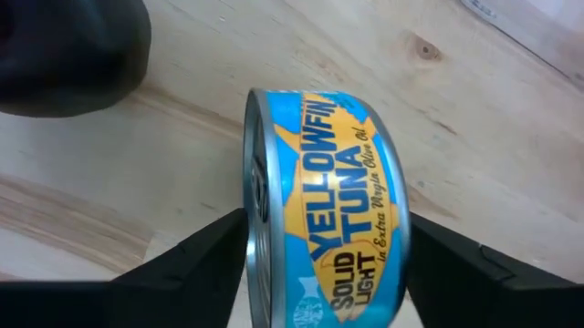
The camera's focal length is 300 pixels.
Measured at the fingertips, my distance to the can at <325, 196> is 4 centimeters.
